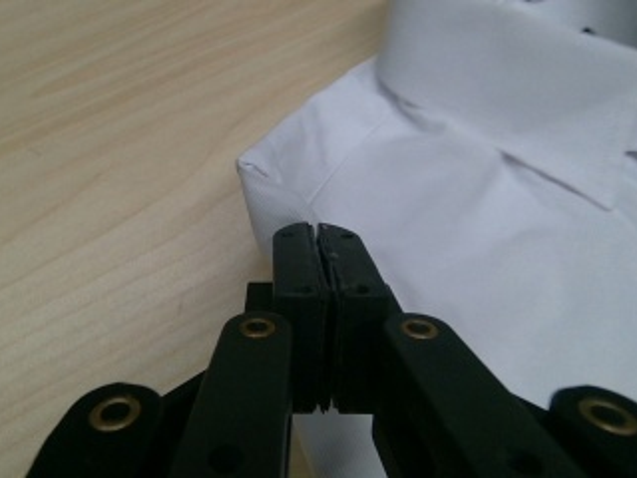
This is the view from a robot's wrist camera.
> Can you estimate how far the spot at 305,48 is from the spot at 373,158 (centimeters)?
roughly 7.2 cm
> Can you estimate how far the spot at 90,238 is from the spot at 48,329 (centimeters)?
roughly 3.2 cm
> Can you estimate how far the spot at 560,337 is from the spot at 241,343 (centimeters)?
roughly 8.0 cm
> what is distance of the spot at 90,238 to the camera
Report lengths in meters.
roughly 0.137 m
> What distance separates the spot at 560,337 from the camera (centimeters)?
roughly 10.8 cm
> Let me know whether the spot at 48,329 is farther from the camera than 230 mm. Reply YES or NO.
NO
